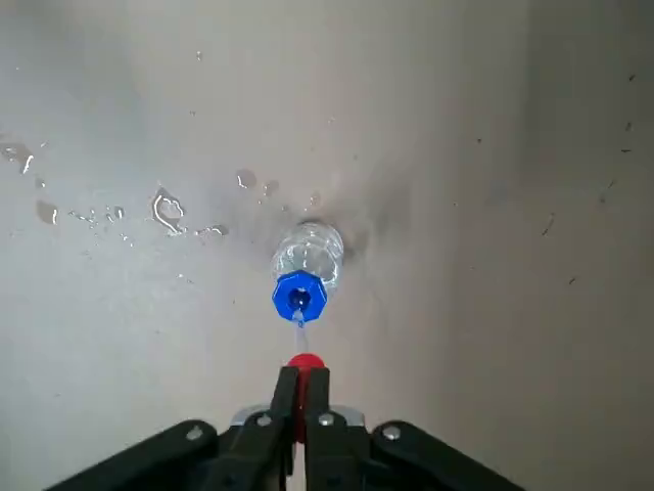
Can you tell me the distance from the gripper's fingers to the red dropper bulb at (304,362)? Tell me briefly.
Looks like 1 centimeter.
